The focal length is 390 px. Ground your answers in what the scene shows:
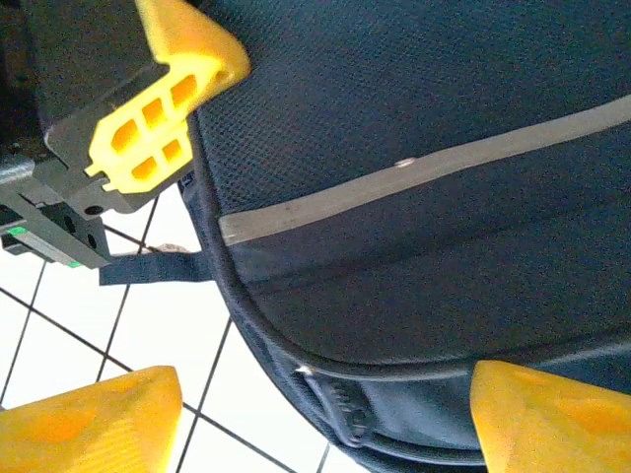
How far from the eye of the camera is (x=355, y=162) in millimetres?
121

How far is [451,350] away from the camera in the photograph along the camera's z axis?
0.329 feet

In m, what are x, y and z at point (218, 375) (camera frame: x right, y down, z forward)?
(-0.072, 0.101, 0.288)

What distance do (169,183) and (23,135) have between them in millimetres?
53

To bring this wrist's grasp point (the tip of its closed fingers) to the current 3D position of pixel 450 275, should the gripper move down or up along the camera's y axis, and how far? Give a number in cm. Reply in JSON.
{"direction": "up", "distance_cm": 2.5}

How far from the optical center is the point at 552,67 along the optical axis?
0.123 meters

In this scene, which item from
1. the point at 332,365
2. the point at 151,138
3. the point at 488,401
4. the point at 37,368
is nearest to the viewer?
the point at 488,401

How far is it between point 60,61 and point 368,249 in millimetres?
99

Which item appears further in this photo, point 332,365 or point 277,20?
point 277,20

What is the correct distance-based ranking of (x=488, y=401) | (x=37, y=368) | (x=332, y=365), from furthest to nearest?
(x=37, y=368) → (x=332, y=365) → (x=488, y=401)

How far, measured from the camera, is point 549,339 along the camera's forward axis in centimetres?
9.6

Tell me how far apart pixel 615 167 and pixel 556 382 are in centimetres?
7.1

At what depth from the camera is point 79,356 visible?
1.103ft

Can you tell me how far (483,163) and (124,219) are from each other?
297 mm

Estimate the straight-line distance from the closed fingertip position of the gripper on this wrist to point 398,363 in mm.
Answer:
22

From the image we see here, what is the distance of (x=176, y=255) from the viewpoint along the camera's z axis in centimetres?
30.1

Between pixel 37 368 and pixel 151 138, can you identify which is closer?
pixel 151 138

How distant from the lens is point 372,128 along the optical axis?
0.124 metres

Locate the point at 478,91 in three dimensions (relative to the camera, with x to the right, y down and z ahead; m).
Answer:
(0.053, -0.048, 0.124)

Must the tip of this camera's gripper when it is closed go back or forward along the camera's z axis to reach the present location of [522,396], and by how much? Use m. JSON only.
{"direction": "back", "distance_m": 0.022}

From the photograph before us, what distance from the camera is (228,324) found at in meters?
0.288

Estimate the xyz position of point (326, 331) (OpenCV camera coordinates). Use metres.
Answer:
(0.003, 0.025, 0.108)

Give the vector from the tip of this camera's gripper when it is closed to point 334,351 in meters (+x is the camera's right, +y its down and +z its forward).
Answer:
(0.003, -0.004, 0.013)

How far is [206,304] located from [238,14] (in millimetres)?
209

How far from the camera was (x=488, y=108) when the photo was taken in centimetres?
12.2

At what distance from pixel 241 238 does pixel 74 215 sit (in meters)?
0.069

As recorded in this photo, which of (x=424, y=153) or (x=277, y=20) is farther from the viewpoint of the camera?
(x=277, y=20)
